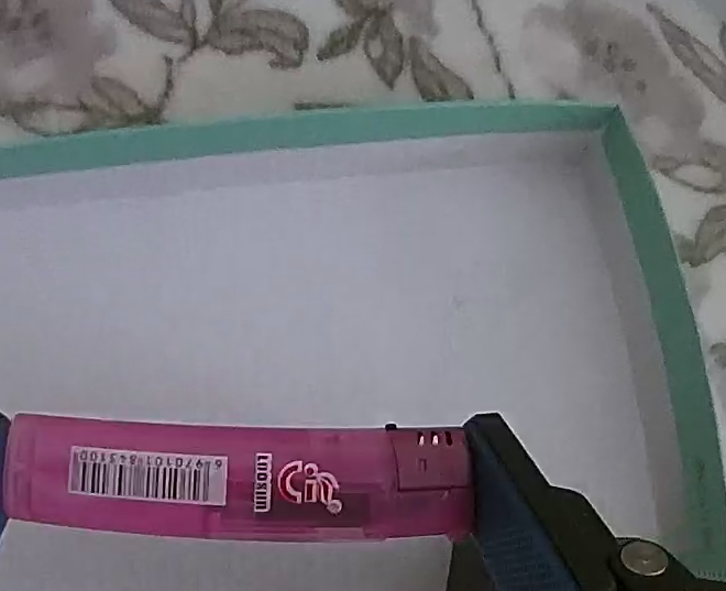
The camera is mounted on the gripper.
Does the gap between the lens and the pink lighter at (241, 478) exceed 50 mm? Reply YES or NO.
YES
Quick sanity check: the surface at (570, 346) more than 410 mm out from the camera? Reply YES or NO.
NO
Find the depth of the tray at (652, 254).
Around 178 mm
